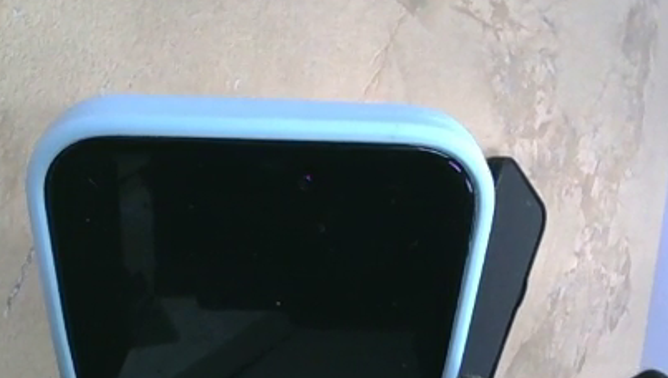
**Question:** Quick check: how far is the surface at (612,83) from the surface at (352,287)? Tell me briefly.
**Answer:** Around 48.3 centimetres, point to point.

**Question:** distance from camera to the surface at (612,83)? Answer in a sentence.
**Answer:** It's about 54.8 centimetres away.

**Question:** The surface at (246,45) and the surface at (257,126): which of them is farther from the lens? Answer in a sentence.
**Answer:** The farther one is the surface at (246,45).

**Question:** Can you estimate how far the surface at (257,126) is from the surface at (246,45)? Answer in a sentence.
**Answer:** That's roughly 15.7 centimetres.

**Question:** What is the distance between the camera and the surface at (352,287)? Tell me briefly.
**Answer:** About 11.9 centimetres from the camera.

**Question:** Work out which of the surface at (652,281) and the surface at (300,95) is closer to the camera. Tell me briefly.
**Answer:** The surface at (300,95), it seems.

